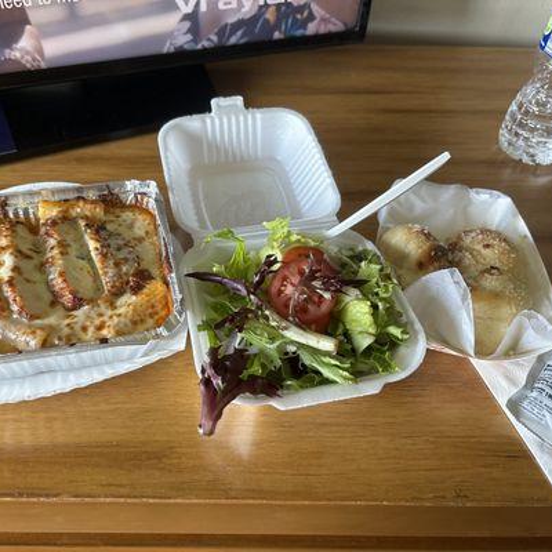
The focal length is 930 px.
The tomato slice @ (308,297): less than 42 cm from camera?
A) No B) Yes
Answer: A
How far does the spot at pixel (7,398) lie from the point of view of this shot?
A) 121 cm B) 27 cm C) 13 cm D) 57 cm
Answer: D
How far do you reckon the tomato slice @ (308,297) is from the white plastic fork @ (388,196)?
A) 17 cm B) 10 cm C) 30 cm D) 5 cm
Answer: B
